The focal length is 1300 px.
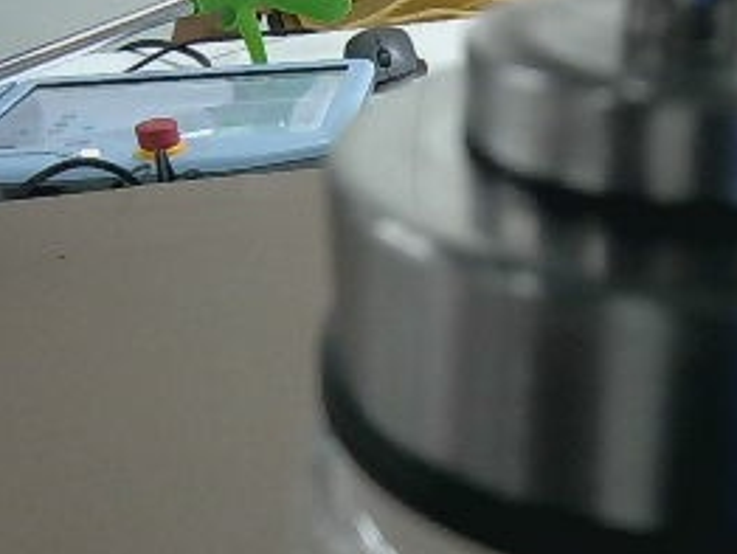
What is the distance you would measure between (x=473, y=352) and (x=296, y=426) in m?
0.153

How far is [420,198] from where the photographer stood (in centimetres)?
32.5

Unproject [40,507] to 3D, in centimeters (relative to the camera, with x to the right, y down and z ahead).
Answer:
(-9.7, 6.9, 40.8)

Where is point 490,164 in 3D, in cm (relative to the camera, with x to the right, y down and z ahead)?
(3.1, -2.9, 32.8)

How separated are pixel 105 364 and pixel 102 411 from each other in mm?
34

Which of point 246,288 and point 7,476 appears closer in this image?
point 7,476

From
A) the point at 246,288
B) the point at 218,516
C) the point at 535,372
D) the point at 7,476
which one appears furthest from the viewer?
the point at 246,288

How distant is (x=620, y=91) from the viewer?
1.009 ft

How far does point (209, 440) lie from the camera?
1.418ft

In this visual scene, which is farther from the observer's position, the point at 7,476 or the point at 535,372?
the point at 7,476

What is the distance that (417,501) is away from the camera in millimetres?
304

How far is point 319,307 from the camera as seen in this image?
0.513m

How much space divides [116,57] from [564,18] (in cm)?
90.1

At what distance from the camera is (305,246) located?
568mm

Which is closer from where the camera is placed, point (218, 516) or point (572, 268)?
point (572, 268)

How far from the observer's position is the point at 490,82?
33.4 centimetres

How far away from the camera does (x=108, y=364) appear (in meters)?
0.487

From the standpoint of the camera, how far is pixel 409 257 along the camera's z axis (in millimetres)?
305

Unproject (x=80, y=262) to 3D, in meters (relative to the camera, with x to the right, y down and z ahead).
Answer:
(-0.122, -0.006, 0.577)

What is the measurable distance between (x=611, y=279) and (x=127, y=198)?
15.81 inches

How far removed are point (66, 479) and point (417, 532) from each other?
160mm

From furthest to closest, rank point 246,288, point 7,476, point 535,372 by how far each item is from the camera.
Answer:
1. point 246,288
2. point 7,476
3. point 535,372

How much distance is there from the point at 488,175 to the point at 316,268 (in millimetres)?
227
